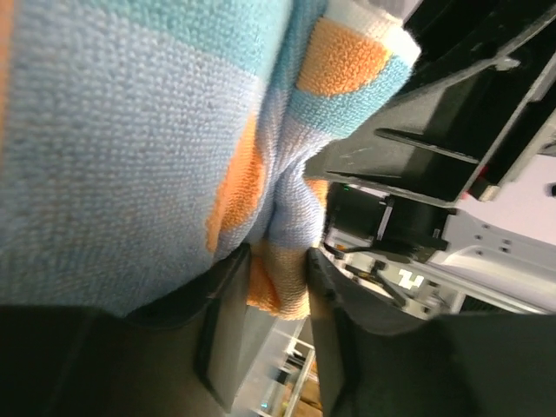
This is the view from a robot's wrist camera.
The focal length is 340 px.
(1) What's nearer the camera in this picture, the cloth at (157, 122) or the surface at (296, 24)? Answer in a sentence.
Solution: Between the cloth at (157, 122) and the surface at (296, 24), the one closer to the camera is the cloth at (157, 122).
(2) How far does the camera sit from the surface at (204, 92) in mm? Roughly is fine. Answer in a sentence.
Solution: The range from the camera to the surface at (204, 92) is 77 millimeters.
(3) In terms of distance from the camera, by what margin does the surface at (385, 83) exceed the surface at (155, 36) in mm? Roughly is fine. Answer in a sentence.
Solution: How much farther the surface at (385, 83) is than the surface at (155, 36) from the camera: 44 millimeters.
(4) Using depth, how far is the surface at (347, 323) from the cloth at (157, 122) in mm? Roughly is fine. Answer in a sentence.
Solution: The real-world distance between the surface at (347, 323) and the cloth at (157, 122) is approximately 58 millimeters.
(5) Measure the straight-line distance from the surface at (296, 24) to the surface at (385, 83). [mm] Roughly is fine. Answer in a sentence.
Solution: Measured point to point, the surface at (296, 24) and the surface at (385, 83) are 33 millimeters apart.
